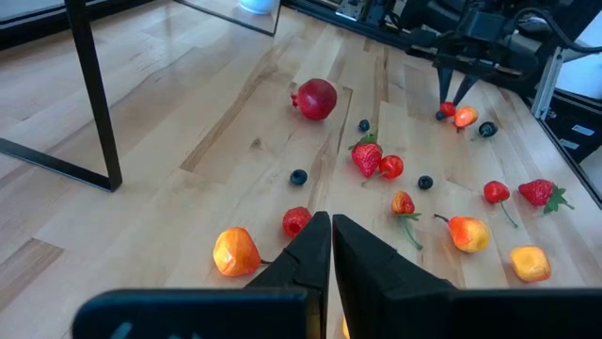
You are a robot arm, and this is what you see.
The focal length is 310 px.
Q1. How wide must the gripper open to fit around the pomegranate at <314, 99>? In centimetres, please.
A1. 5

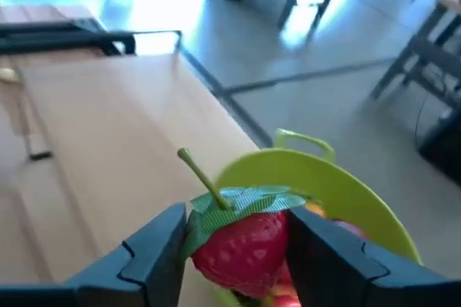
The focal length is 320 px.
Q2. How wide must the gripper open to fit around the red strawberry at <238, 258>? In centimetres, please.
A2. 2

